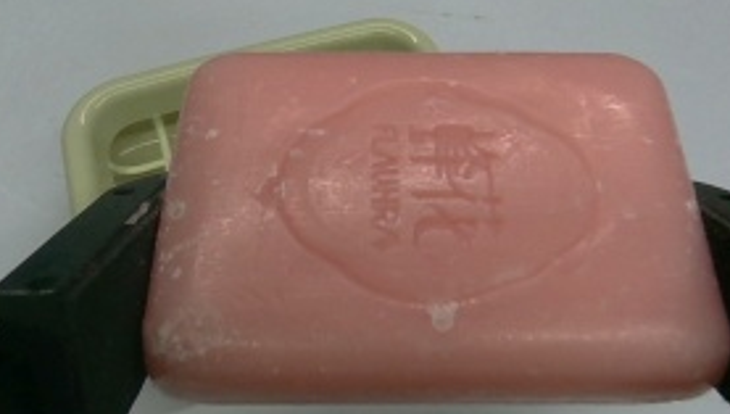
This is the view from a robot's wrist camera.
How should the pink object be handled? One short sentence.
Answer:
Grip it firmly but gently by its sides, since it may be slippery and could dent.
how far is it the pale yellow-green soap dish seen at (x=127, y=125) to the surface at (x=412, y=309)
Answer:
around 141 millimeters
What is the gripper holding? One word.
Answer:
Soap
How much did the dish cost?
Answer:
Can't tell from the photo.
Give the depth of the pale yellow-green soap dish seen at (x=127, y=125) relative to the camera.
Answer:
around 180 millimeters
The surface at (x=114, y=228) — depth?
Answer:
around 75 millimeters
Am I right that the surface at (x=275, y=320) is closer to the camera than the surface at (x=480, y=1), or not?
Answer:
yes
